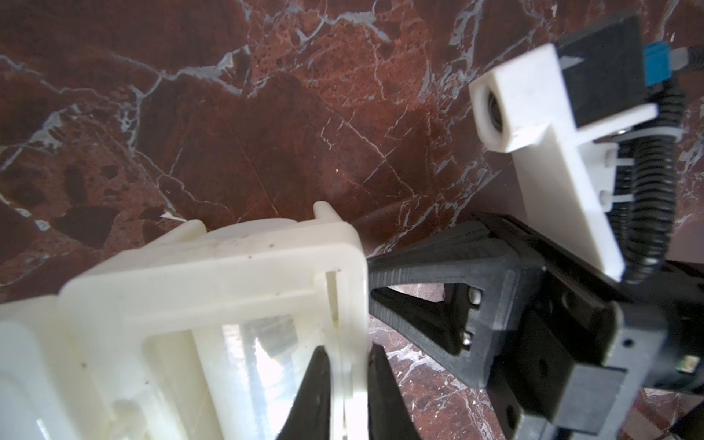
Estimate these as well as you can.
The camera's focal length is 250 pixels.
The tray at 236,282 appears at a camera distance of 77 mm.
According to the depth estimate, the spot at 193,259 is 77 mm from the camera.
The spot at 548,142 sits 92 mm from the camera.
